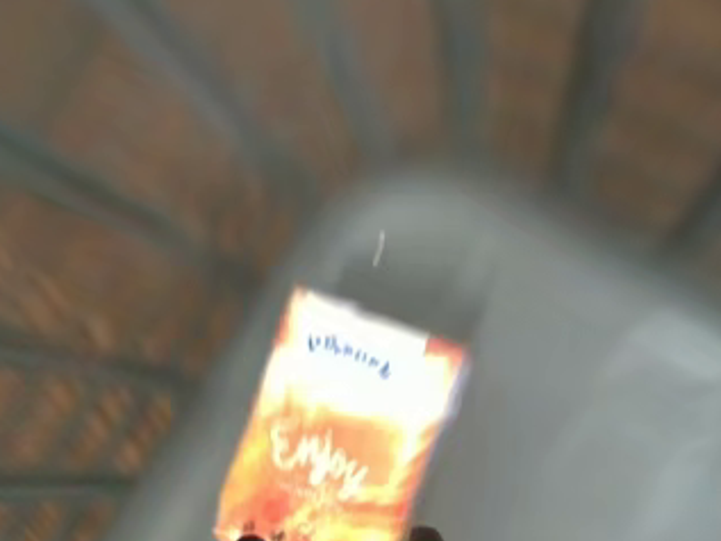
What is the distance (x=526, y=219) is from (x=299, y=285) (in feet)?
0.24

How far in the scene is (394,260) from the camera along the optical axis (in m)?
0.24

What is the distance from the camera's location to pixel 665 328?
220 mm

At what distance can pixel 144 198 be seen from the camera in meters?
0.17

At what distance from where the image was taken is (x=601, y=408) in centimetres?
22.0

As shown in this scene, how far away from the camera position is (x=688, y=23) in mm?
137

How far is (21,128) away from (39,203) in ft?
0.06

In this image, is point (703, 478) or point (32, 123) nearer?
point (32, 123)

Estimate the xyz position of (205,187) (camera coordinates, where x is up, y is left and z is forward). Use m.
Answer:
(0.021, 0.039, 0.187)

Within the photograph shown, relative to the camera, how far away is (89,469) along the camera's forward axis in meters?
0.20

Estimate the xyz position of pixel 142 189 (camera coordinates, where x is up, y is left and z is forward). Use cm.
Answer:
(1.9, 5.0, 16.9)

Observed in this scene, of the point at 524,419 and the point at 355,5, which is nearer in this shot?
the point at 355,5

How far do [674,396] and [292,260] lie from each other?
4.77 inches

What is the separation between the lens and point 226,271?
21.3cm

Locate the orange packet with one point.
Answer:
[344, 444]

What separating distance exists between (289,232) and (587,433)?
0.11 m

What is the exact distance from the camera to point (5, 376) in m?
0.16

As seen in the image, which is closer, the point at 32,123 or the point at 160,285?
the point at 32,123
